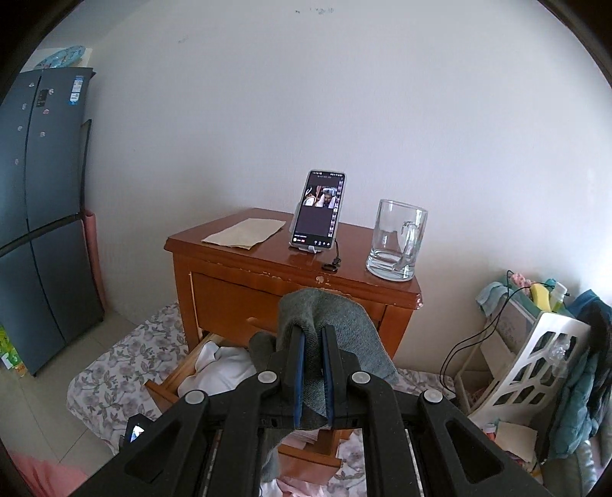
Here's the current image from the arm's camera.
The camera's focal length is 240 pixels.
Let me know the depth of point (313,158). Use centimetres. 66.1
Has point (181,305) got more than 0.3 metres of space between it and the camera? Yes
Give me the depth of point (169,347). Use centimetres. 71.9
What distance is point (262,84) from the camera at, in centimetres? 59.4
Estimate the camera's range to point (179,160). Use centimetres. 76.7
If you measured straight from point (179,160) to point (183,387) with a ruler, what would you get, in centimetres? 81.8
